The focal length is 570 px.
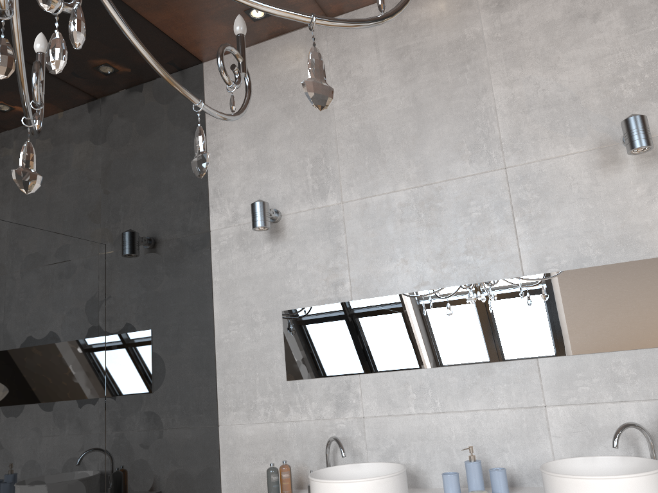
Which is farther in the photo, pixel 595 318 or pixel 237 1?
pixel 595 318

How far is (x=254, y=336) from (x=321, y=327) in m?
0.42

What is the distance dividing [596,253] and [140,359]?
7.11ft

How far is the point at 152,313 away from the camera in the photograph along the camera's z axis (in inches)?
112

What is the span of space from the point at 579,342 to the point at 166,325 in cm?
198

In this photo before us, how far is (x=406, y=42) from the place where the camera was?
3.12 m

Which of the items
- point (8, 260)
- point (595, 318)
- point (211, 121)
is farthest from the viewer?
point (211, 121)

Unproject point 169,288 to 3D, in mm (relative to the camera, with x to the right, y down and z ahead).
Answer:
(-837, 222, 3000)

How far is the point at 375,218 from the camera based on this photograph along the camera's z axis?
119 inches

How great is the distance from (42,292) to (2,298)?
0.18 meters

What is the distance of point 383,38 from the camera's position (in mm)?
3185

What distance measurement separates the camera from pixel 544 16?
112 inches

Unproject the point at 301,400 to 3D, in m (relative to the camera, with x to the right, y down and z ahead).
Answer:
(-0.15, 0.81, 3.01)

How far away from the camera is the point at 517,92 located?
283cm

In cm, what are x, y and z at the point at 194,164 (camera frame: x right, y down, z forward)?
(-31, -19, 129)

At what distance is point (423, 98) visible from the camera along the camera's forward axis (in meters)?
3.03

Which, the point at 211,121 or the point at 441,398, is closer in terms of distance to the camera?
the point at 441,398

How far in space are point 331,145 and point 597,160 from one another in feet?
4.48

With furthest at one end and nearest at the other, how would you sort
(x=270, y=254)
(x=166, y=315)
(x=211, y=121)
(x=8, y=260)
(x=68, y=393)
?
1. (x=211, y=121)
2. (x=270, y=254)
3. (x=166, y=315)
4. (x=68, y=393)
5. (x=8, y=260)

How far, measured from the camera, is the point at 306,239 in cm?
316

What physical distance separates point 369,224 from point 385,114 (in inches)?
24.2

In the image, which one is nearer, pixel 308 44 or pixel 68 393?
pixel 68 393

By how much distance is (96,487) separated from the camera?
235 centimetres
